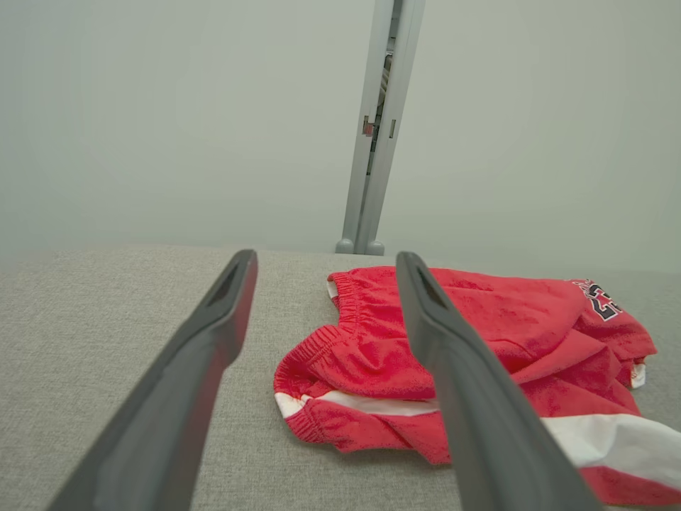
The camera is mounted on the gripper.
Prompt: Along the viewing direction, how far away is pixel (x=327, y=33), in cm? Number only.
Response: 56.6

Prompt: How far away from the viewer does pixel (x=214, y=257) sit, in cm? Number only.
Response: 39.5

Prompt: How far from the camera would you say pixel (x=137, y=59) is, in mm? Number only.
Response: 537

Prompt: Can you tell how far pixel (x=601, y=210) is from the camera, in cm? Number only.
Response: 82.8

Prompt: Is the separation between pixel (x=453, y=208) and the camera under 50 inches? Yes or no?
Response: yes

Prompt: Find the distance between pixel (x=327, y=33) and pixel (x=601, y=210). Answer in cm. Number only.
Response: 72.9

